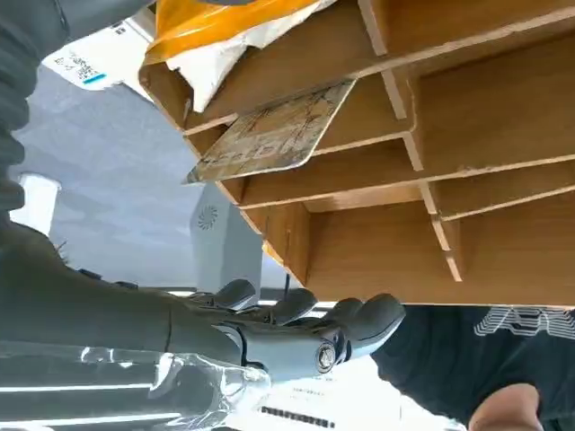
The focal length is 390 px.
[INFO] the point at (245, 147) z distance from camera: 14.2cm
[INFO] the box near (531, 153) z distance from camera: 14.5cm
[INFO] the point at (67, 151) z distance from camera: 222.9cm
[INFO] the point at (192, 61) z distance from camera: 17.1cm
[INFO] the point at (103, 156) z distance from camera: 225.0cm
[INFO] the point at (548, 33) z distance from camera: 15.5cm
